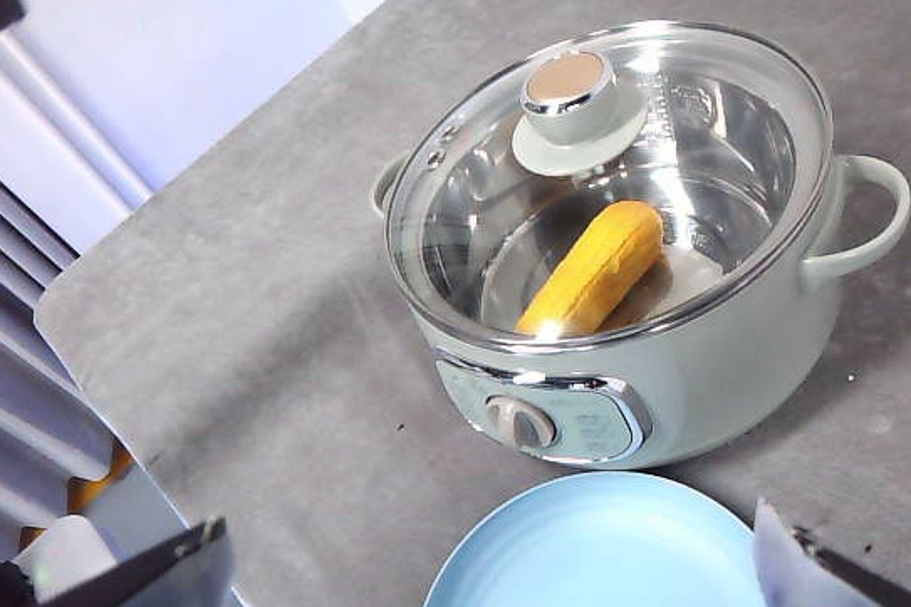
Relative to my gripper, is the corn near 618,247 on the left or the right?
The corn near 618,247? right.

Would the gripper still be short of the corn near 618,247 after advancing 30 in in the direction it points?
No

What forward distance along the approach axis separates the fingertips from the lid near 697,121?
That'd be 37 cm.

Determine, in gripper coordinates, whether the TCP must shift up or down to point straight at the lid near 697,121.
The gripper should go up.

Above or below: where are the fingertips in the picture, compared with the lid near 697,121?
The fingertips appear below the lid near 697,121 in the picture.

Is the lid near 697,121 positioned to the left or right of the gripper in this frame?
Hmm, right.

